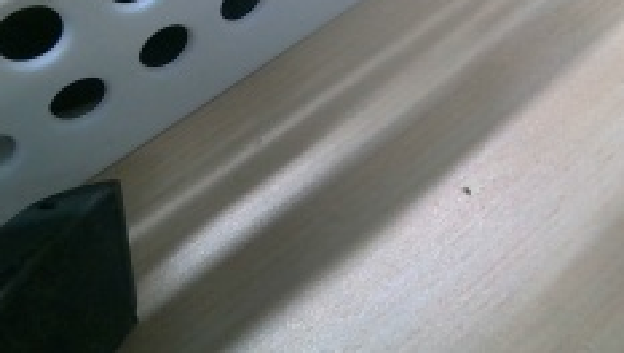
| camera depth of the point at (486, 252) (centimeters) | 10.0 |
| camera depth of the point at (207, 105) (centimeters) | 11.7 |
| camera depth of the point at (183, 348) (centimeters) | 9.7 |
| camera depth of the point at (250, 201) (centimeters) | 10.7 |
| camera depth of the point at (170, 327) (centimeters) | 9.9 |
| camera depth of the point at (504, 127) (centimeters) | 11.1 |
